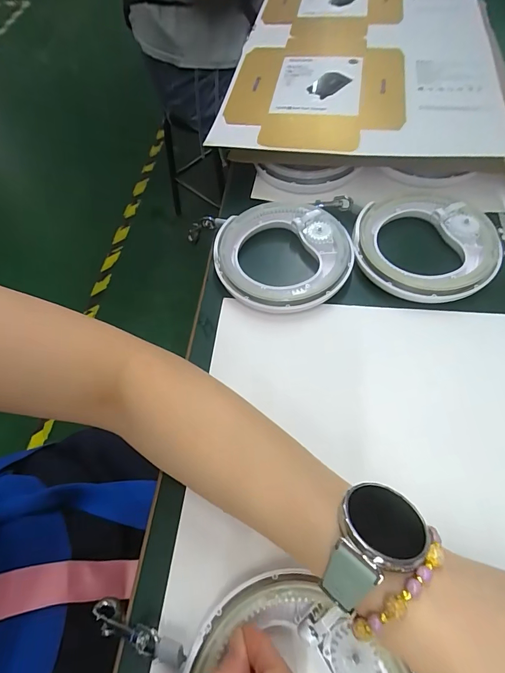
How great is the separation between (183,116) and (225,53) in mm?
220

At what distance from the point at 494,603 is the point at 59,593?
0.31 metres

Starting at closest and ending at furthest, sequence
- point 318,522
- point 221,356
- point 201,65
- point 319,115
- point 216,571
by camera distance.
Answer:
point 318,522, point 216,571, point 221,356, point 319,115, point 201,65

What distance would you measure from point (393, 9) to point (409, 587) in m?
0.69

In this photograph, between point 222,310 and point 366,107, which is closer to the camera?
point 222,310

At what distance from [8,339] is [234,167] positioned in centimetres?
32.9

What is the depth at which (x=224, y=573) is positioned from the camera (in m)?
0.25

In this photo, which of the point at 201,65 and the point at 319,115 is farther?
the point at 201,65

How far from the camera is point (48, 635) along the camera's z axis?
0.28 meters

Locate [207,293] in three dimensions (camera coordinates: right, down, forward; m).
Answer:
(-0.044, -0.042, 0.356)

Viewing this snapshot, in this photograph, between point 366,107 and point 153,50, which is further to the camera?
point 153,50

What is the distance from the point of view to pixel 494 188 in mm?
384

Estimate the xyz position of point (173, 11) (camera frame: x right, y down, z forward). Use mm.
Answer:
(-173, -711, 796)

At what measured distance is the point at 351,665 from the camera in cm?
20.1

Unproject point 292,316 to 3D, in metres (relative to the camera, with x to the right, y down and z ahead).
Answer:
(0.037, -0.018, 0.336)

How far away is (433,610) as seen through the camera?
0.15 m

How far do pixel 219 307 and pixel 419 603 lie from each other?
0.851 ft

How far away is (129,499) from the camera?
0.39 meters

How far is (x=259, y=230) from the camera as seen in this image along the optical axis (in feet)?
1.26

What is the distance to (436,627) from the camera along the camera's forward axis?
5.87 inches

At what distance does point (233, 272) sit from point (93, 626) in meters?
0.32

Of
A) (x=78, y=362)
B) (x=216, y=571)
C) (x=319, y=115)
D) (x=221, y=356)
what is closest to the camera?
(x=78, y=362)

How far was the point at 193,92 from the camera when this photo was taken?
0.91m
